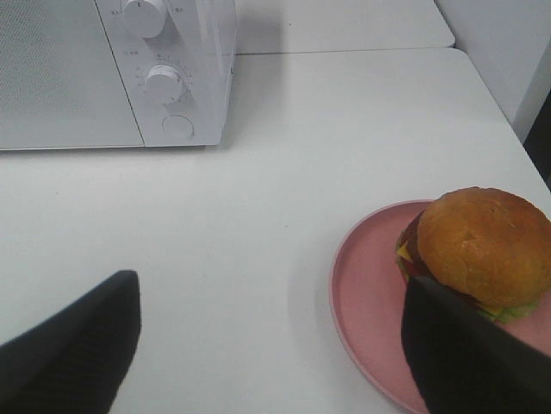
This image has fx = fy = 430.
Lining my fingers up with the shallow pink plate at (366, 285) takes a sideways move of 8.6 cm to the right.
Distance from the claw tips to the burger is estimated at 23.9 cm.
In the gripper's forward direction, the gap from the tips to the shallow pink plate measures 23.0 cm.
